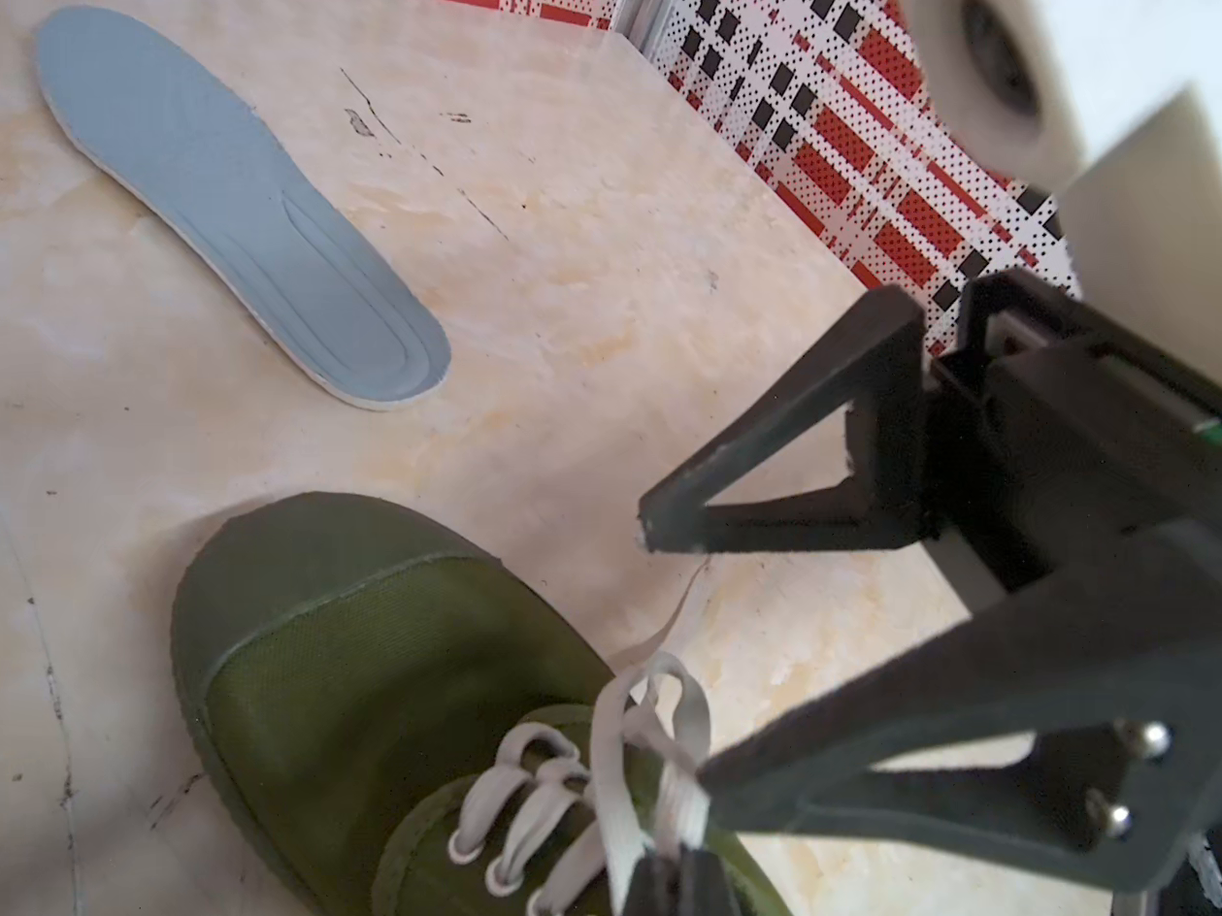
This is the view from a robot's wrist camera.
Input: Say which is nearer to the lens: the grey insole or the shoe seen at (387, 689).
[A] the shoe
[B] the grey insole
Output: A
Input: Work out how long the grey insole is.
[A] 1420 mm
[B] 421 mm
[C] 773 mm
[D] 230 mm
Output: D
